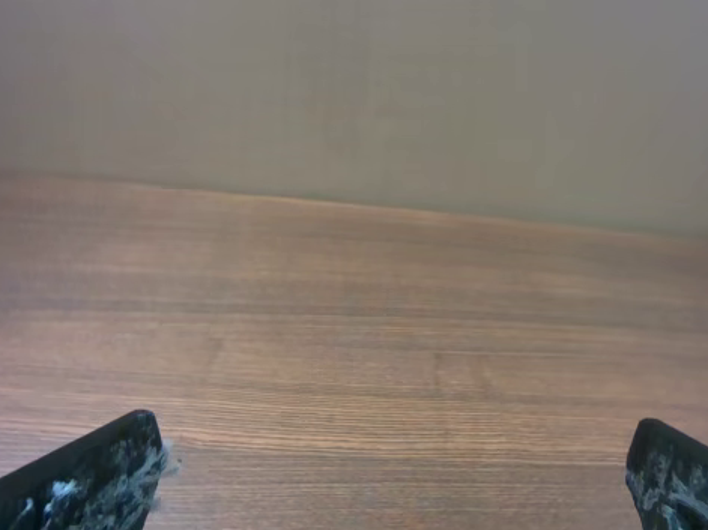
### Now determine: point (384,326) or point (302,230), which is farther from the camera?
From the camera's viewpoint, the farther of point (384,326) and point (302,230) is point (302,230).

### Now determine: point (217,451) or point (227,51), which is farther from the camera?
From the camera's viewpoint, the farther of point (217,451) and point (227,51) is point (227,51).

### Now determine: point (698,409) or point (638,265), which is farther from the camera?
From the camera's viewpoint, the farther of point (698,409) and point (638,265) is point (638,265).

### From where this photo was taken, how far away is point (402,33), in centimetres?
Looking through the camera, point (402,33) is about 53.4 cm away.

